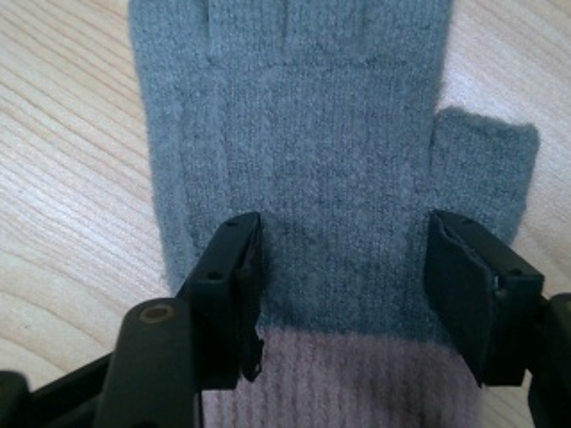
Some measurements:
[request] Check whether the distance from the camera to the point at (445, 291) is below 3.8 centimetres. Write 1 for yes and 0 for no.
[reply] 0
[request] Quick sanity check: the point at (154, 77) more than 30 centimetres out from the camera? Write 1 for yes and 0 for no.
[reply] 0
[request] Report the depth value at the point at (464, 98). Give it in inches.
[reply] 4.3 inches.
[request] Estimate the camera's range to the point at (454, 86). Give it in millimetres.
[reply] 110 millimetres.
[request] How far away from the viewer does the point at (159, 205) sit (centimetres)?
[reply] 11.9 centimetres.
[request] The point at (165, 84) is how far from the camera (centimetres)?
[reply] 11.5 centimetres.
